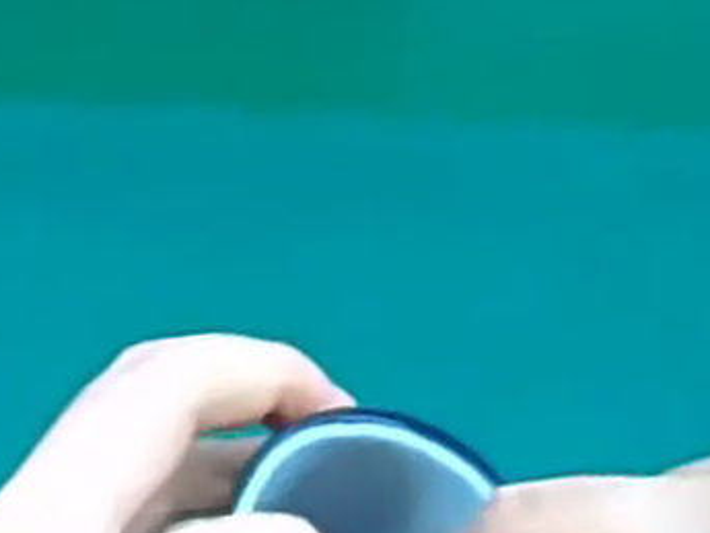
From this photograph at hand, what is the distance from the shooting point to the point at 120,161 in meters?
2.160

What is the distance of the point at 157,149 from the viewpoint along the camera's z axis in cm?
219.1

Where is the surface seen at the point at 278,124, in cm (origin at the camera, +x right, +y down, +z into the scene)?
(-11.0, -20.8, 238.6)

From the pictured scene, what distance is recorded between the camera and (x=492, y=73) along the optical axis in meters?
2.463

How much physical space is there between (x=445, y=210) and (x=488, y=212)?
0.059 meters

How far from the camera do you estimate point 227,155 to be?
222.5cm

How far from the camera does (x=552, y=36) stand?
8.064 feet

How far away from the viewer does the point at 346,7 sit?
2399mm

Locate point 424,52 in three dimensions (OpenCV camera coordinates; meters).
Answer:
(0.103, -0.320, 2.455)

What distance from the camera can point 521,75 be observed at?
2.469 meters

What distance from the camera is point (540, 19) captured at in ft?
8.005

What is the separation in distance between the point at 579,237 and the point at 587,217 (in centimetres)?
2.4

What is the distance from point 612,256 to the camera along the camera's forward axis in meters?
1.730

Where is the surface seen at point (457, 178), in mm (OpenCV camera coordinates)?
(115, -102, 1890)

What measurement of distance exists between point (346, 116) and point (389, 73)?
9.0 centimetres
